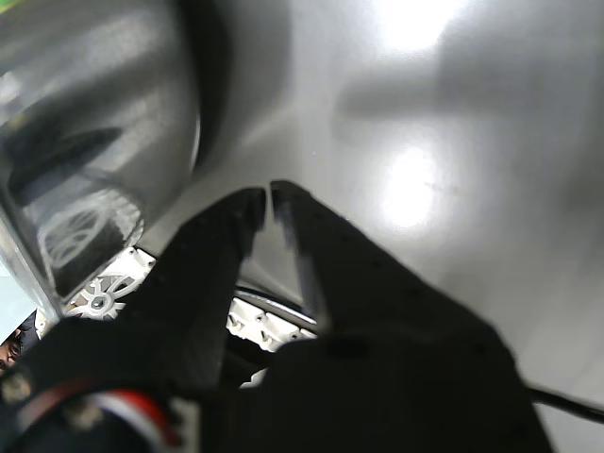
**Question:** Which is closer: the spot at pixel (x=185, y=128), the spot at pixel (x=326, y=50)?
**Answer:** the spot at pixel (x=326, y=50)

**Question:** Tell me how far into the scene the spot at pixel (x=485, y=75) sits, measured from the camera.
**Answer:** 10 centimeters

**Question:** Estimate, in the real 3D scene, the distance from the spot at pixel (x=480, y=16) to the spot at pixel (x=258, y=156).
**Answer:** 11 centimeters

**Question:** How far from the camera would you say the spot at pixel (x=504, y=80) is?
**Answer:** 10 centimeters

